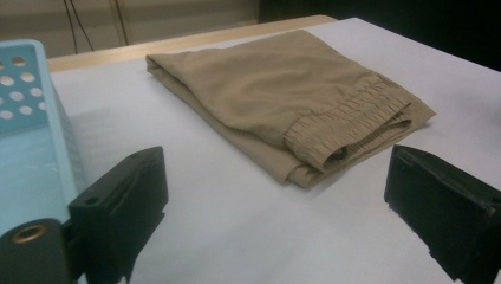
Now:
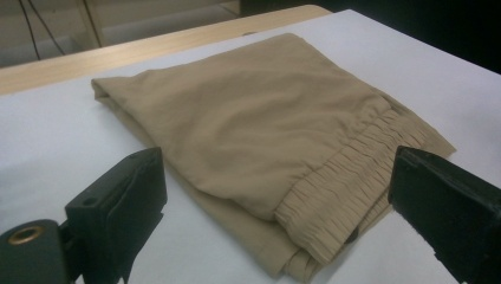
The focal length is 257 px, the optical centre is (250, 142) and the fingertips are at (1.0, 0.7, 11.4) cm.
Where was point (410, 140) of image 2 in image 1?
[395, 101]
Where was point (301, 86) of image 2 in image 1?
[309, 65]
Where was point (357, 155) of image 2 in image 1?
[350, 110]
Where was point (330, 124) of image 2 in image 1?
[330, 91]
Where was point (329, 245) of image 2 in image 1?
[322, 152]
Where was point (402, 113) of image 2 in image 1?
[391, 85]
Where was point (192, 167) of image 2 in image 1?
[222, 112]
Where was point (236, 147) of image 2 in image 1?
[256, 100]
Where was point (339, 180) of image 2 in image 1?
[335, 122]
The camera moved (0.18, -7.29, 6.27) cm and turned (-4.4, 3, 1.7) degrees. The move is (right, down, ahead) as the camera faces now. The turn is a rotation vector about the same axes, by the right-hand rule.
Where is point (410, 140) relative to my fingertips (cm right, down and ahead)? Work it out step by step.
In image 1: (395, 101)
Lens distortion: small
Without the rotation = (395, 101) rotated by (4.4, -3, -1.7) degrees = (378, 78)
Shift in y = 78 - 140 = -62 px
Pixels from centre = 78 - 142 = -64 px
Depth = (focal length × move down - pixels from centre × move ahead) / shift = (257 × (-7.29) - (-64) × 6.27) / (-62) = (-1873.53 - (-401.28)) / (-62) = -1472.25 / (-62) = 23.7 cm
Right of the camera = (x - centre x) × depth / focal length = (410 - 250) × 23.7 / 257 = 14.8 cm
Down from the camera = (y - centre y) × depth / focal length = (140 - 142) × 23.7 / 257 = -0.2 cm
From the fingertips = (right, down, depth) - fingertips = (14.8, -0.2, 23.7) - (1.0, 0.7, 11.4) = (13.8, -0.9, 12.3) cm
Is that point where the fingertips would close? no
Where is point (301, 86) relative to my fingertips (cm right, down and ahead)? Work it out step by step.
In image 1: (309, 65)
Lens distortion: small
Without the rotation = (309, 65) rotated by (4.4, -3, -1.7) degrees = (294, 42)
Shift in y = 42 - 86 = -44 px
Pixels from centre = 42 - 142 = -100 px
Depth = (focal length × move down - pixels from centre × move ahead) / shift = (257 × (-7.29) - (-100) × 6.27) / (-44) = (-1873.53 - (-627)) / (-44) = -1246.53 / (-44) = 28.3 cm
Right of the camera = (x - centre x) × depth / focal length = (301 - 250) × 28.3 / 257 = 5.6 cm
Down from the camera = (y - centre y) × depth / focal length = (86 - 142) × 28.3 / 257 = -6.2 cm
From the fingertips = (right, down, depth) - fingertips = (5.6, -6.2, 28.3) - (1.0, 0.7, 11.4) = (4.6, -6.9, 16.9) cm
Is that point where the fingertips would close? no
